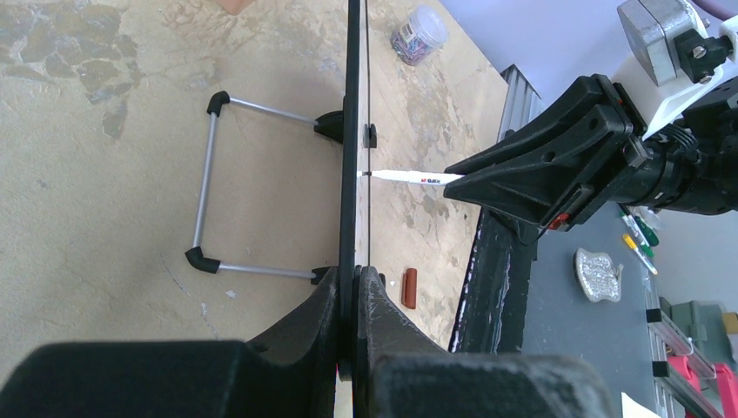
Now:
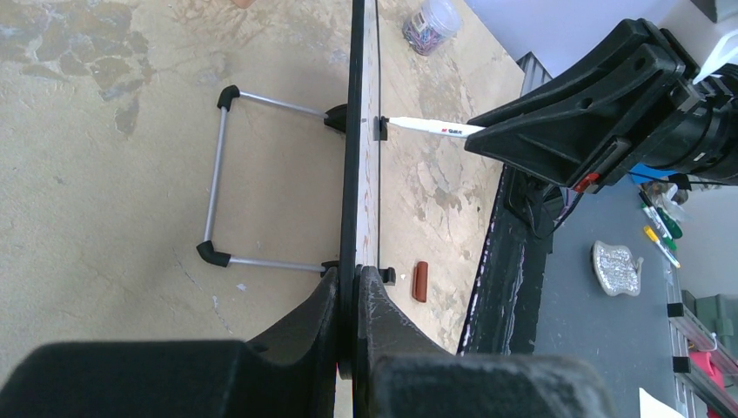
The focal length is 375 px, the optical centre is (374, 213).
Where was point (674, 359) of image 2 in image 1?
[654, 363]
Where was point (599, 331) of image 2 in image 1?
[582, 337]
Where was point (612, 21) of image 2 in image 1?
[590, 36]
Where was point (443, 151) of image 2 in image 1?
[431, 159]
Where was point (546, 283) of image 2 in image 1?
[531, 290]
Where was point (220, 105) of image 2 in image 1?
[210, 111]
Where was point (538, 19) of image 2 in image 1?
[520, 33]
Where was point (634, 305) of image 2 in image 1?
[615, 311]
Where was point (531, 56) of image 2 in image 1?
[514, 68]
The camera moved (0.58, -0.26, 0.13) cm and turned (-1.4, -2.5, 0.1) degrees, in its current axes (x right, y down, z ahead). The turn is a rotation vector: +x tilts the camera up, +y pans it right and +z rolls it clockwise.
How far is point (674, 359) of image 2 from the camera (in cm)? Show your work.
Match in image 1: (654, 363)
Lens distortion: small
Without the rotation = (654, 363) rotated by (1.4, 2.5, -0.1) degrees = (678, 357)
Shift in x = 678 − 674 = 4 px, too small to triangulate
Depth by eye ≈ 70.8 cm
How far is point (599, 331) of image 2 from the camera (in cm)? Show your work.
Match in image 1: (582, 337)
Lens distortion: small
Without the rotation = (582, 337) rotated by (1.4, 2.5, -0.1) degrees = (602, 330)
Shift in x = 602 − 599 = 3 px, too small to triangulate
Depth by eye ≈ 57.6 cm
